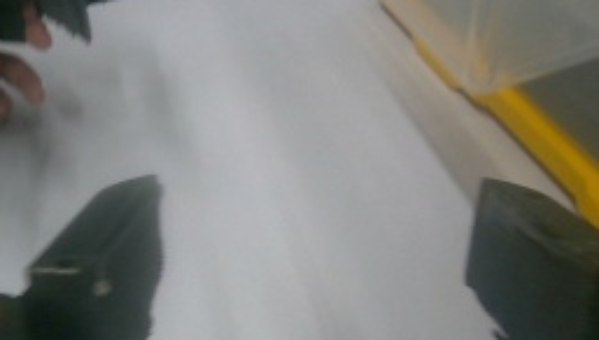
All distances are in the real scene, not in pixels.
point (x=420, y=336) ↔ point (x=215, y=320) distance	9.5 cm
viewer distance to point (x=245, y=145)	31.7 cm
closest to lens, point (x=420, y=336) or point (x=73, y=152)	point (x=420, y=336)
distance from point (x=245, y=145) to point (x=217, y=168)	2.5 cm
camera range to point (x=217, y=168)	30.5 cm
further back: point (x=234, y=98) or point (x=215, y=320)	point (x=234, y=98)
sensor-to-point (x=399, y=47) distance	37.9 cm
